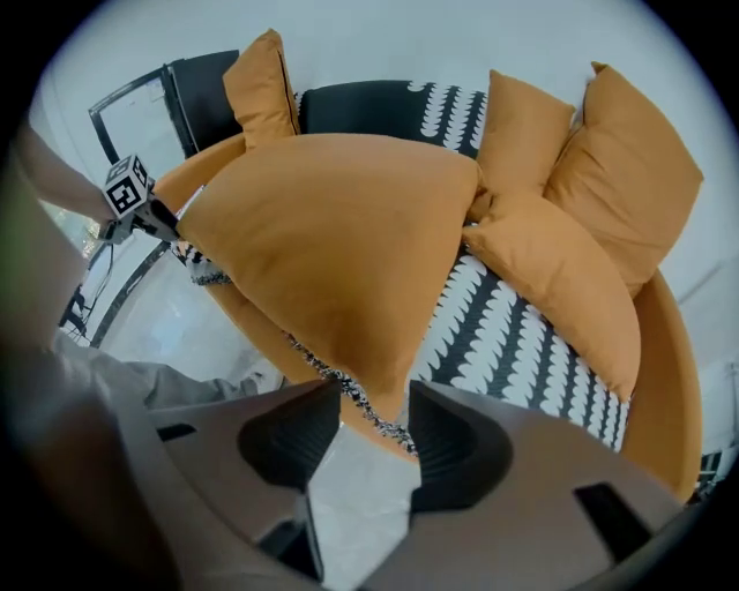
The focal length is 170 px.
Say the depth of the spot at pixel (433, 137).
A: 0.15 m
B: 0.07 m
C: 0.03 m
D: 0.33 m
D
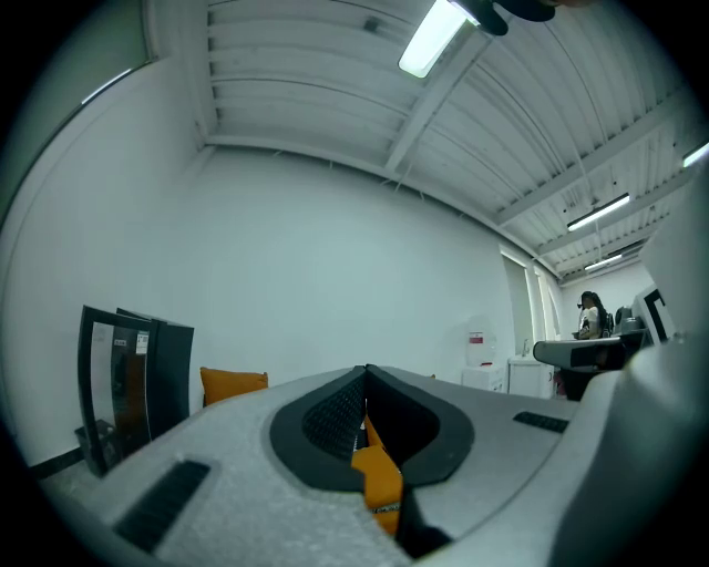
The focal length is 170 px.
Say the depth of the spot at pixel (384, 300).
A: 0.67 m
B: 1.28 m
B
